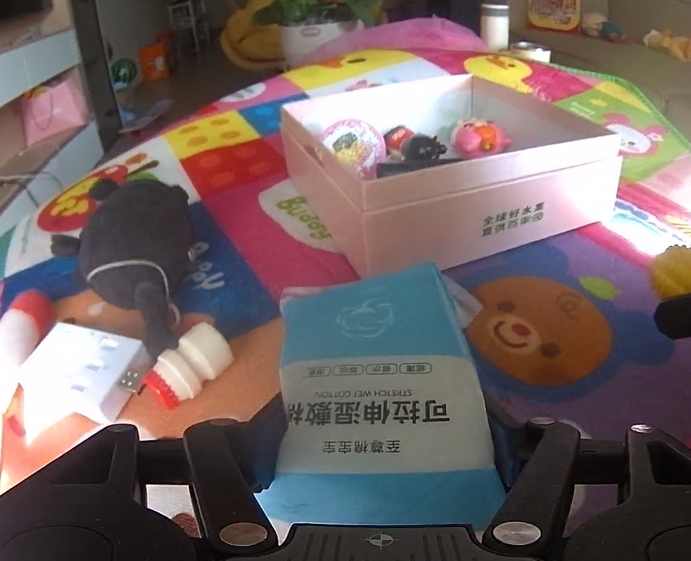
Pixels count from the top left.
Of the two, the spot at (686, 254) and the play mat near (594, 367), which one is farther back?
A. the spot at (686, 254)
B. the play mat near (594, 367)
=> B.
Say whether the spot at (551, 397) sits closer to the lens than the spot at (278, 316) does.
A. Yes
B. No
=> A.
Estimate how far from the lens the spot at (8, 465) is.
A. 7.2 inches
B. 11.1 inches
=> A.
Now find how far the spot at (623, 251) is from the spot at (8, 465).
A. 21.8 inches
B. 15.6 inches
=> B.
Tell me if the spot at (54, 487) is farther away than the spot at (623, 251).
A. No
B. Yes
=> A.
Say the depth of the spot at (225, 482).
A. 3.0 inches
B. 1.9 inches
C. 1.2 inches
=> A.
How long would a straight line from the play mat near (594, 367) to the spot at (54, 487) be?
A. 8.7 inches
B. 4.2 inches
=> A.
